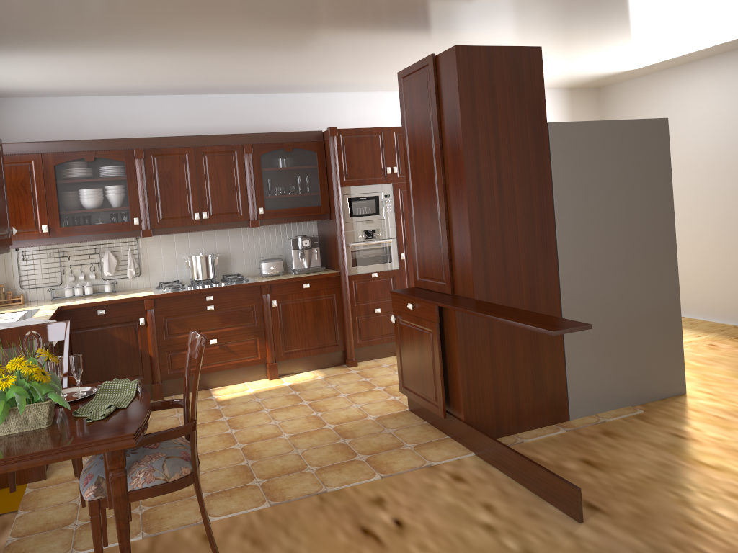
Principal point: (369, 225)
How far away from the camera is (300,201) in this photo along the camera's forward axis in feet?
17.9

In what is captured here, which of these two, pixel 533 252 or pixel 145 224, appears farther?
pixel 145 224

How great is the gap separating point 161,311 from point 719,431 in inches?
150

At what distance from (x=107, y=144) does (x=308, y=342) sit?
2249 millimetres

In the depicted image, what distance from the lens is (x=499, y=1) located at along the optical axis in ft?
11.7

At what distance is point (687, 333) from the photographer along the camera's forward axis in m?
5.64

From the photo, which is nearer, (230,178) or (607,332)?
(607,332)

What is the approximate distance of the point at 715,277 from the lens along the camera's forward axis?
235 inches

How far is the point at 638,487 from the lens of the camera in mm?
2880

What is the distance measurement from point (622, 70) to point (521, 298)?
3.52 m

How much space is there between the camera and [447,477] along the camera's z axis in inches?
124

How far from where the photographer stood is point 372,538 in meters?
2.63

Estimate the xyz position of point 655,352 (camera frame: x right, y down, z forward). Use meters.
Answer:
(1.79, 0.79, 3.98)

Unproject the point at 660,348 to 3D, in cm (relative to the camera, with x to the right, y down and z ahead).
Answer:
(183, 77, 399)

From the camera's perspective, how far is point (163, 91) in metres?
5.30

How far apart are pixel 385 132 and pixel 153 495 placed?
13.1ft

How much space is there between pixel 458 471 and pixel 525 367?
29.3 inches

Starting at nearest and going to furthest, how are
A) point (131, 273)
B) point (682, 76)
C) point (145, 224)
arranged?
point (145, 224) < point (131, 273) < point (682, 76)

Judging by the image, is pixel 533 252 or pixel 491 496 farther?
pixel 533 252

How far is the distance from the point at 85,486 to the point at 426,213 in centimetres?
243

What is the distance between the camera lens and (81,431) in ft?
6.33

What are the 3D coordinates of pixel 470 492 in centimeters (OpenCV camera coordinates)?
(47, 124, 296)

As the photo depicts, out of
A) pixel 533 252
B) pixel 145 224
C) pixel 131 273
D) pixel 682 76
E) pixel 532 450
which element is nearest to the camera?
pixel 532 450
